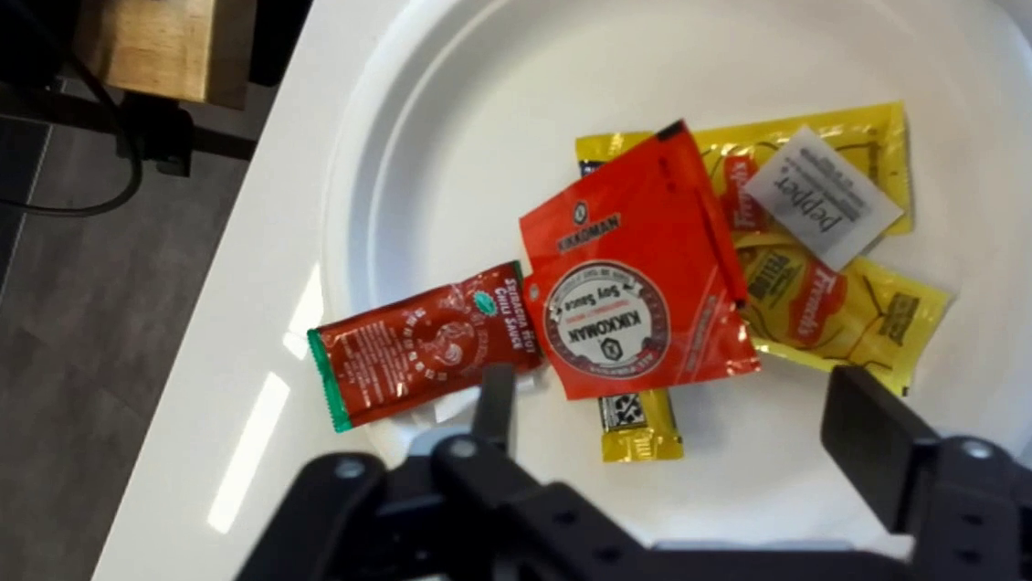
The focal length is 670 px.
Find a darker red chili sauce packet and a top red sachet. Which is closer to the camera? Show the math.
Darker red chili sauce packet: at (426, 346), depth ≈ 22.8 cm
Top red sachet: at (637, 272), depth ≈ 18.4 cm
Depths: 18.4 < 22.8
Closer: top red sachet
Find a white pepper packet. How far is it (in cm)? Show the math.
Position in the image: (825, 196)
Edge pixels: (773, 155), (871, 243)
Size in the image = √((871 − 773)² + (243 − 155)²) = 132 px
Real size ≈ 3.8 cm
Distance = focal length × real size / size in the image = 670 × 3.8 / 132 = 19.3 cm
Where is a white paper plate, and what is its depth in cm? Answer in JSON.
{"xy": [453, 163], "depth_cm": 23.3}
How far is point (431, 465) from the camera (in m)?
0.116
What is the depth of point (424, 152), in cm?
23.0
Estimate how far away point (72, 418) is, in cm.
151.2
